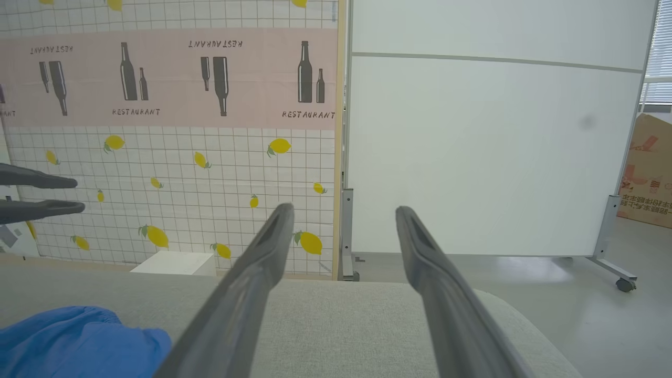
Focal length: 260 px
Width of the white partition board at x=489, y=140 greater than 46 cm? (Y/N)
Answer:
Y
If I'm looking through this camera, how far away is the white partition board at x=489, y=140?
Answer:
105 cm
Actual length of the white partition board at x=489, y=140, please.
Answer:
117 cm
